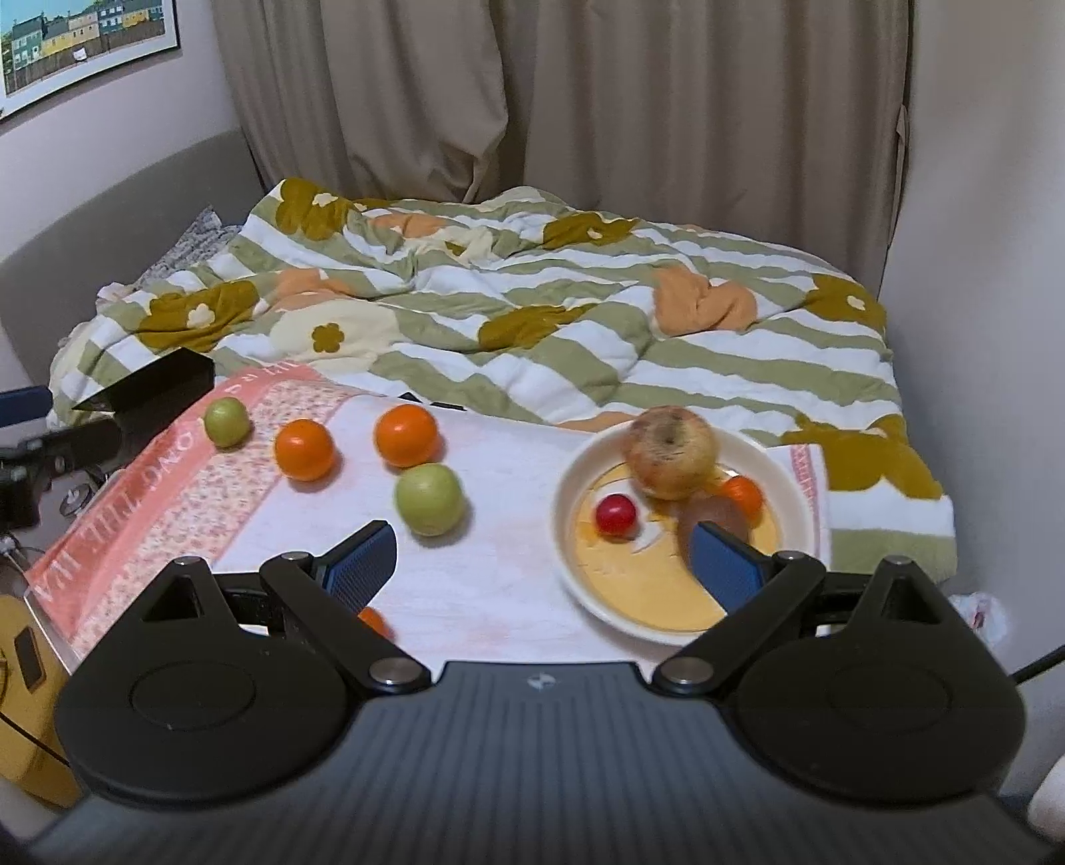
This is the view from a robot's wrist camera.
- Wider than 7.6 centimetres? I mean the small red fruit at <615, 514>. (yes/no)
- no
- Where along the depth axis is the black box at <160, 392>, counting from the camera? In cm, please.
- roughly 82.4 centimetres
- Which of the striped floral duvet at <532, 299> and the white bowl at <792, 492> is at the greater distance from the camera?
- the striped floral duvet
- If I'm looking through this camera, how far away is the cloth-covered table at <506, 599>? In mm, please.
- roughly 332 millimetres
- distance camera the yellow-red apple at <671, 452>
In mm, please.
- roughly 347 millimetres
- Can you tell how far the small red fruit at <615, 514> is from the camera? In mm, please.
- roughly 348 millimetres
